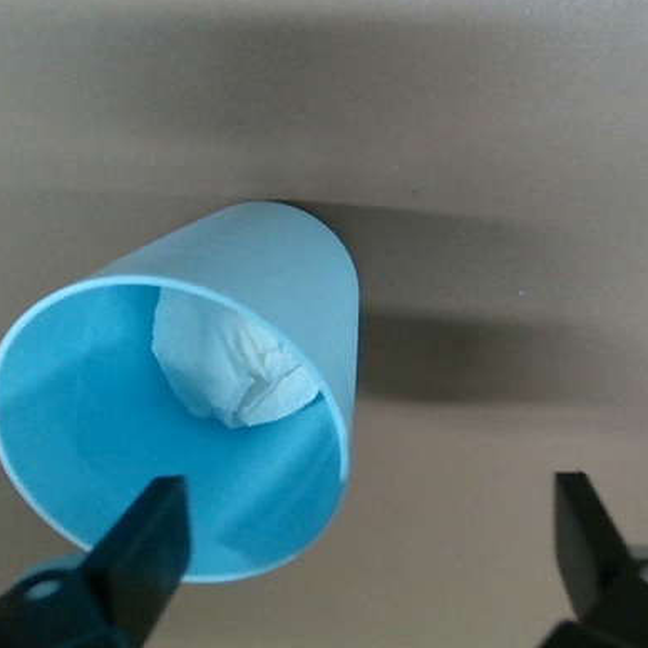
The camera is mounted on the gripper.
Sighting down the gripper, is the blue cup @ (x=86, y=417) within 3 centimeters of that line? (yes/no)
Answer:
No.
